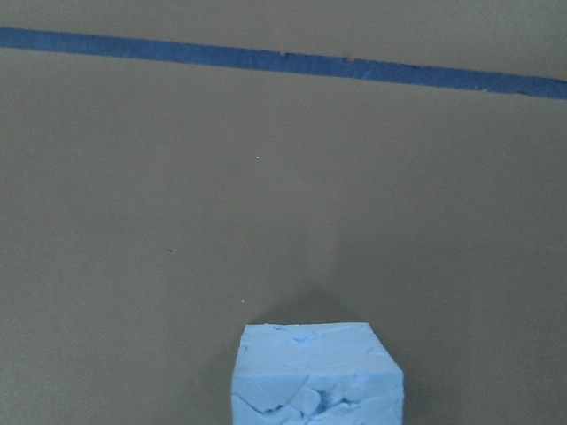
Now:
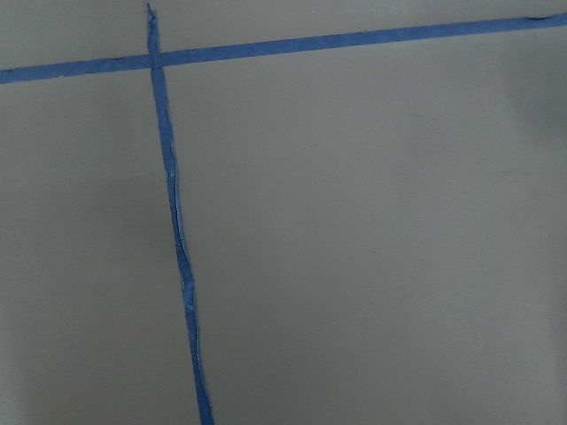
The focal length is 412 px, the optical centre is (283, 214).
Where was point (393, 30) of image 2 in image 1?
out of view
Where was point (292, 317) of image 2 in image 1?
out of view
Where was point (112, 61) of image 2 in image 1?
[552, 83]
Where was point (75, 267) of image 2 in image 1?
[435, 362]
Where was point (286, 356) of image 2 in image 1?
out of view
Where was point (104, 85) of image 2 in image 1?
[533, 114]
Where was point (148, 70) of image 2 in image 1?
out of view
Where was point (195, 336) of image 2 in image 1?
out of view
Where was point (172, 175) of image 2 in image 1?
out of view
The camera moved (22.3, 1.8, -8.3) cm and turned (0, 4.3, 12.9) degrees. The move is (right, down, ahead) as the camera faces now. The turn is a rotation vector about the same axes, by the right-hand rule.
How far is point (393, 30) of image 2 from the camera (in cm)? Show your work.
In image 1: out of view, so can't triangulate
Estimated depth ≈ 31.7 cm
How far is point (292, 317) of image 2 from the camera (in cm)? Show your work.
In image 1: out of view, so can't triangulate
Estimated depth ≈ 30.9 cm
